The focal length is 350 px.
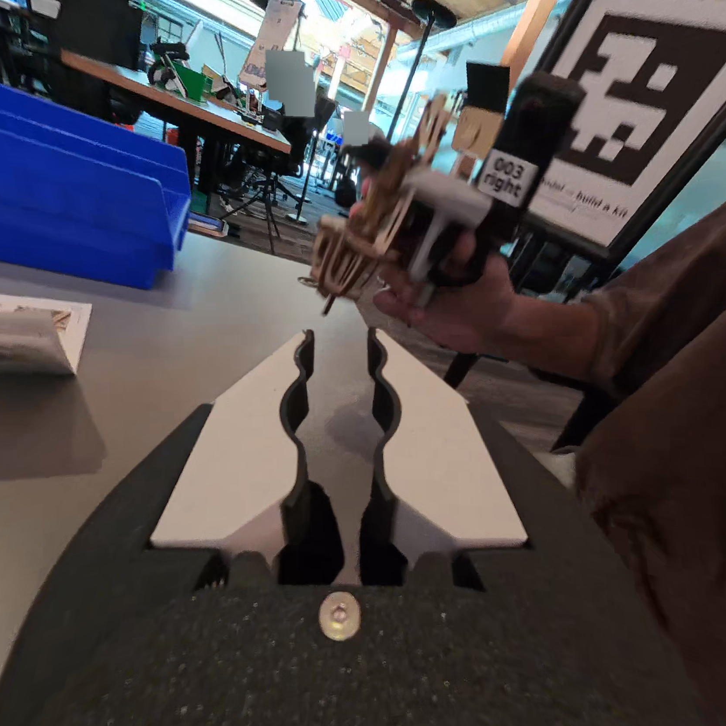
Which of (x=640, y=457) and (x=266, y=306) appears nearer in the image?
(x=640, y=457)

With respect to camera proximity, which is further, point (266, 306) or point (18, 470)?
point (266, 306)

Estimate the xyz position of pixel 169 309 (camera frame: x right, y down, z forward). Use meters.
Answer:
(-0.180, -0.049, 0.316)

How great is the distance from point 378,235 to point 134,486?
15.7cm

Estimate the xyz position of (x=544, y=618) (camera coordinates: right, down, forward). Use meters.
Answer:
(0.027, 0.038, 0.054)

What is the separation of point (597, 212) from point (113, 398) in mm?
572

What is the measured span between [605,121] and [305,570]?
0.596 m

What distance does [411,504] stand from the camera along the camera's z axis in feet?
0.228

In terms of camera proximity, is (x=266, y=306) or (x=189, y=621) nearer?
(x=189, y=621)

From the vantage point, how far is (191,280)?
377mm

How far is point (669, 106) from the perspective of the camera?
42.6cm

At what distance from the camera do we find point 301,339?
124mm

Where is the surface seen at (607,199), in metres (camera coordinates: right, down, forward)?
(0.307, -0.207, 0.470)

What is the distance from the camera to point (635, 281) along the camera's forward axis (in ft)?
1.213

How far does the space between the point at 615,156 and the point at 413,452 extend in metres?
0.555

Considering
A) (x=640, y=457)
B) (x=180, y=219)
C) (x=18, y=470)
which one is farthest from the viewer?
(x=180, y=219)

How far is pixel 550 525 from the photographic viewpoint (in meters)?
0.067

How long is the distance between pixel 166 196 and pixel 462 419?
0.500 m

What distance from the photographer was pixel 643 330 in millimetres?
341

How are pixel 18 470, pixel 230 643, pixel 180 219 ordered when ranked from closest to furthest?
pixel 230 643
pixel 18 470
pixel 180 219

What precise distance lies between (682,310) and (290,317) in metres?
0.368

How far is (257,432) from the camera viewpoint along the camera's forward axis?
84 millimetres

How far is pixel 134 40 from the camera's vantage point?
1.720 meters
